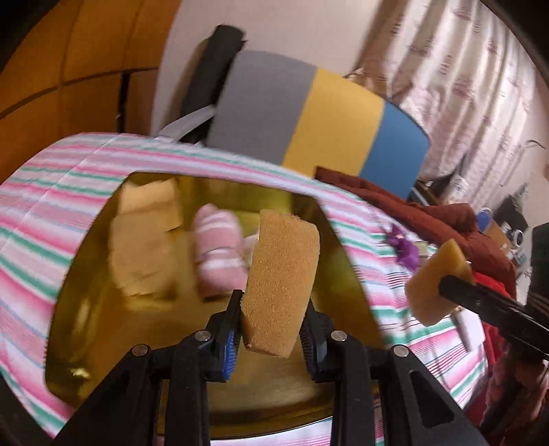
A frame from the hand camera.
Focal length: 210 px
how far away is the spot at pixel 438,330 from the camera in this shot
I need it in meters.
0.254

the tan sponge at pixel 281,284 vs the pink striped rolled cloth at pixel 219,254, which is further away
pink striped rolled cloth

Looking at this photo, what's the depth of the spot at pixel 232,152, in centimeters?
91.3

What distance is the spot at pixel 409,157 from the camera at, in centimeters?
89.7

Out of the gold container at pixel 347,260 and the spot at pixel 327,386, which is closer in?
spot at pixel 327,386

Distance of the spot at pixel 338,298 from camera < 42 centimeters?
yep

